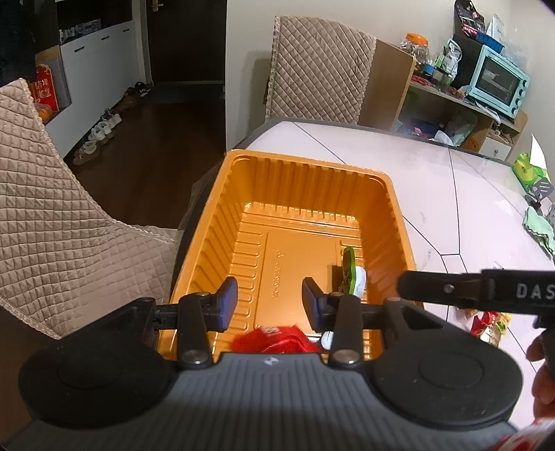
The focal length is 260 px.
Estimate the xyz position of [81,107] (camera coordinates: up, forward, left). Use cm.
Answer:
(88.7, 149.2, 149.3)

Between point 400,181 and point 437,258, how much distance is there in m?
0.167

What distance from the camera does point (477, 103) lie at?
2.816 ft

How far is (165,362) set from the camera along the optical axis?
55 mm

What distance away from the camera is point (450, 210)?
387 mm

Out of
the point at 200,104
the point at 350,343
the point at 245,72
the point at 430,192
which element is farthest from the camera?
the point at 200,104

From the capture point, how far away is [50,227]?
49.5 cm

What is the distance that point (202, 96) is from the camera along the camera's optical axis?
7.455 feet

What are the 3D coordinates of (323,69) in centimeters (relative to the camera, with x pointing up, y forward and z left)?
(63.0, 94.5, -22.3)

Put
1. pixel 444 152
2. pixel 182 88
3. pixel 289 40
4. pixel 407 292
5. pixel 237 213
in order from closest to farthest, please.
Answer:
pixel 407 292
pixel 237 213
pixel 444 152
pixel 289 40
pixel 182 88

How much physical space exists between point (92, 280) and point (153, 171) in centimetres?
107.6

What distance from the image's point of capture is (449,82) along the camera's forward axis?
85.8 cm

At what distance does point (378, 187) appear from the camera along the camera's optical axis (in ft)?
1.029

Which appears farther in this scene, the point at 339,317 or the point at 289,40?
the point at 289,40

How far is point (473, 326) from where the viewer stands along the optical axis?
0.231 metres

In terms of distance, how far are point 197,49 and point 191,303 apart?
2.895m

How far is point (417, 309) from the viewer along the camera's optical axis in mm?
79

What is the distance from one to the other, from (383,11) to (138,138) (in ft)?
6.100

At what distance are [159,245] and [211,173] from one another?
38.1 cm

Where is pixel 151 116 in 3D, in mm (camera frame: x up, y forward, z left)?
(918, 2003, 1060)

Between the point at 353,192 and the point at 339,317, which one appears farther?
the point at 353,192

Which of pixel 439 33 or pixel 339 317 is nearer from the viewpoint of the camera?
pixel 339 317

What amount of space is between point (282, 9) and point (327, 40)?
0.981 feet
